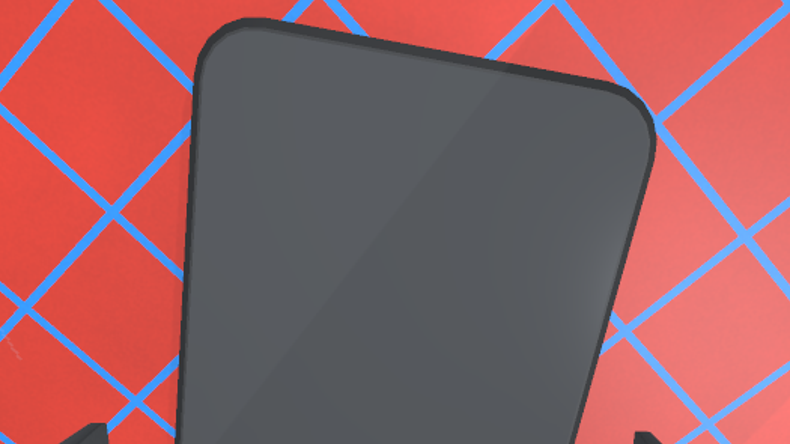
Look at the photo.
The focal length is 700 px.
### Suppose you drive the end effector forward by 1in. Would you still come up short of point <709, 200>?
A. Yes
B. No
B. No

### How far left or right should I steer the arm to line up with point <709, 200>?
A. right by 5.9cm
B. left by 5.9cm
A. right by 5.9cm

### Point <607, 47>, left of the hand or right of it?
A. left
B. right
B. right

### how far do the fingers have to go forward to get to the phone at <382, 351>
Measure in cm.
0.5cm.

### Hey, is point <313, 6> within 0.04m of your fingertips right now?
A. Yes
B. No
B. No

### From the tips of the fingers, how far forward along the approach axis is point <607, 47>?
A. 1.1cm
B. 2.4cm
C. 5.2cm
A. 1.1cm

